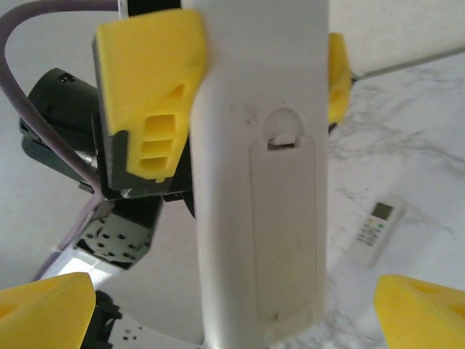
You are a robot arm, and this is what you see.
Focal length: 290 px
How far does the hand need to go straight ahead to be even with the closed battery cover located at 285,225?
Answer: 9 mm.
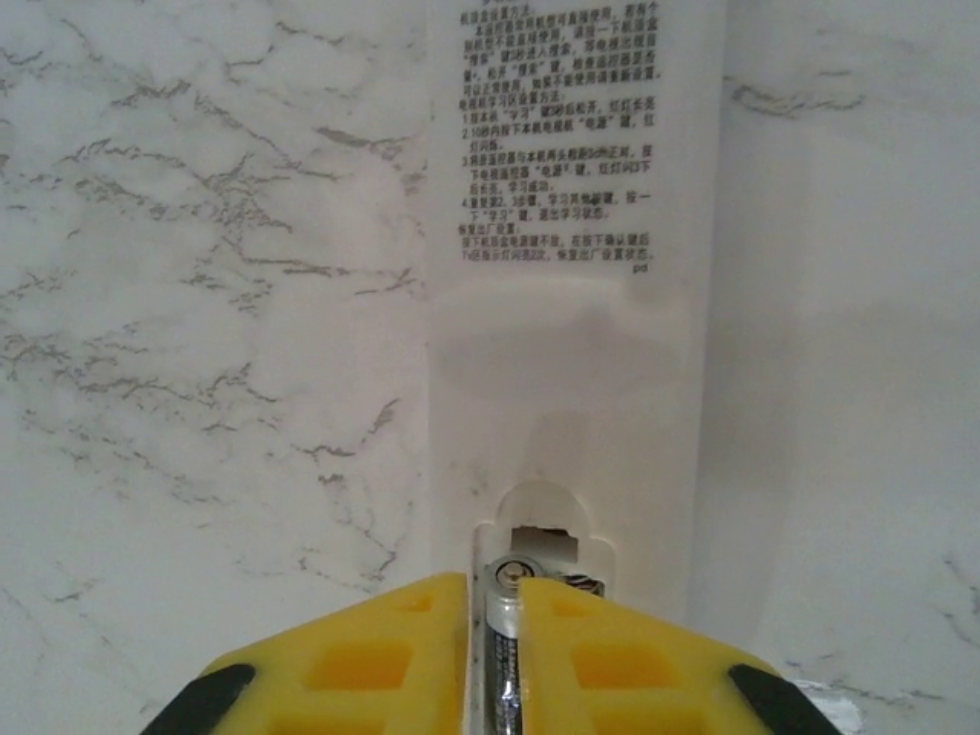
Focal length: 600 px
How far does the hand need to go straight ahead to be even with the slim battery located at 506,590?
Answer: 6 mm.
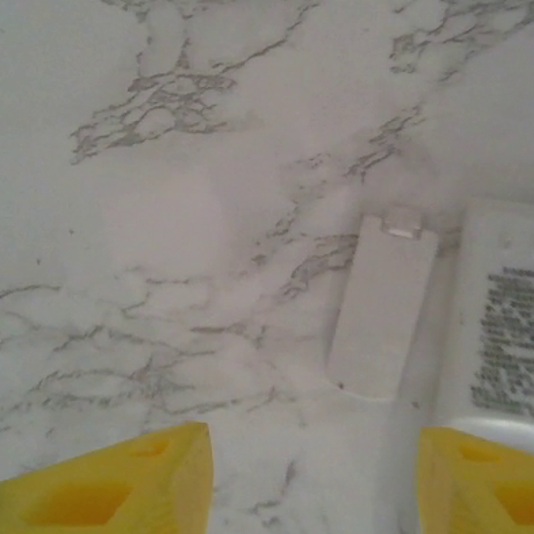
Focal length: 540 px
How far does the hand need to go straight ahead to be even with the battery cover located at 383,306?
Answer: 83 mm.
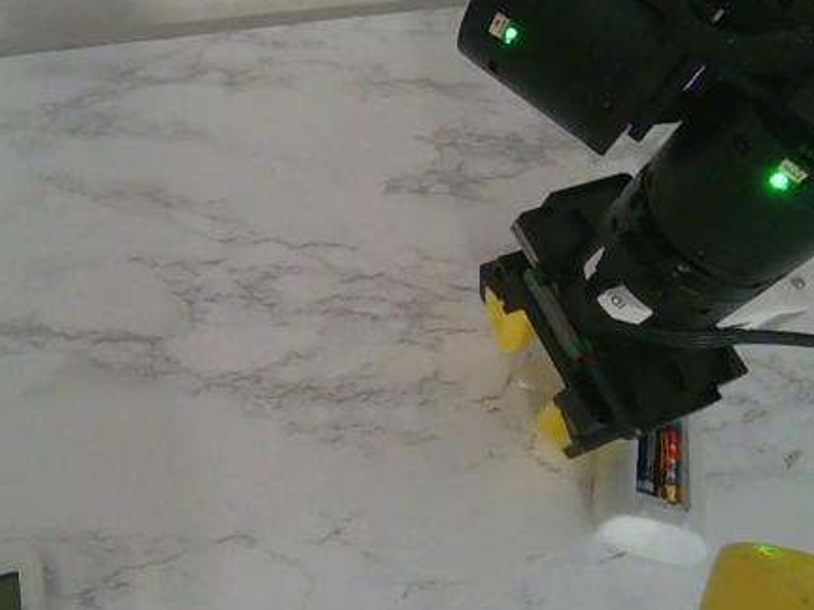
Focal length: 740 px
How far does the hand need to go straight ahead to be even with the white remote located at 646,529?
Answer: 178 mm.
